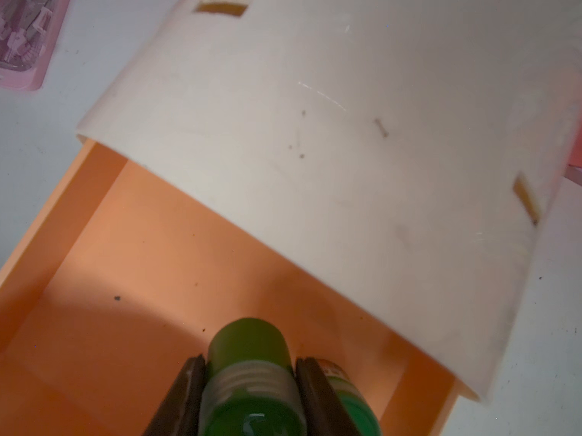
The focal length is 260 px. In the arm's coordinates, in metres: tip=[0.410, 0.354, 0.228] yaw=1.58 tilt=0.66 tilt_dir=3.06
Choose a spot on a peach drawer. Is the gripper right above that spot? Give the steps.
Peach drawer: pixel (130, 271)
Spot straight below the gripper: (257, 373)
Error right in the image ≈ -0.066 m
Error up in the image ≈ 0.035 m
Image right, in the arm's axes = (cos(yaw), sin(yaw)) = (cos(1.58), sin(1.58)) = (-0.009, 1.000)
Image up, in the arm's axes = (-sin(yaw), cos(yaw)) = (-1.000, -0.009)
Move = error right * image right + error up * image up = -0.066 * (-0.009, 1.000) + 0.035 * (-1.000, -0.009) = (-0.034, -0.066) m
Goal = tip + move = (0.410, 0.354) + (-0.034, -0.066) = (0.376, 0.288) m
Distance to move = sqrt((-0.034)^2 + (-0.066)^2) = 0.074 m
Lined up (within 0.02 m)? 0.074 >= 0.02, so no
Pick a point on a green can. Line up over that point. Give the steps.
Green can: pixel (264, 401)
Spot straight below the gripper: (257, 373)
Error right in the image ≈ -0.001 m
Error up in the image ≈ 0.003 m
Image right, in the arm's axes = (cos(yaw), sin(yaw)) = (cos(1.58), sin(1.58)) = (-0.009, 1.000)
Image up, in the arm's axes = (-sin(yaw), cos(yaw)) = (-1.000, -0.009)
Move = error right * image right + error up * image up = -0.001 * (-0.009, 1.000) + 0.003 * (-1.000, -0.009) = (-0.003, -0.001) m
Goal = tip + move = (0.410, 0.354) + (-0.003, -0.001) = (0.407, 0.353) m
Distance to move = sqrt((-0.003)^2 + (-0.001)^2) = 0.003 m
Lined up to begin with (within 0.02 m)? 0.003 < 0.02, so yes
